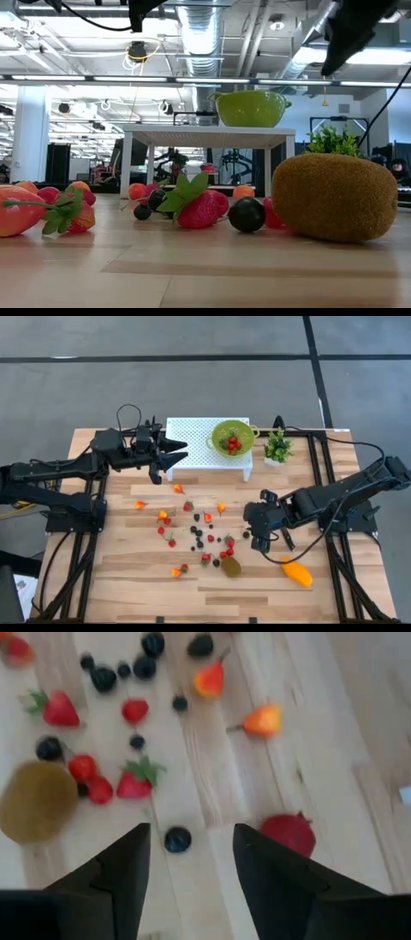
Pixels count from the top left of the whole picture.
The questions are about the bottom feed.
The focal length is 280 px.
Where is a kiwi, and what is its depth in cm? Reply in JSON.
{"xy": [36, 800], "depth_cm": 22.7}
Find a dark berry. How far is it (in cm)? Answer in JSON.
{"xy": [177, 838], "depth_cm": 25.0}
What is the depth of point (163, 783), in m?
0.271
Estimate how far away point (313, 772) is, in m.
0.273
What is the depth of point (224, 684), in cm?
28.5
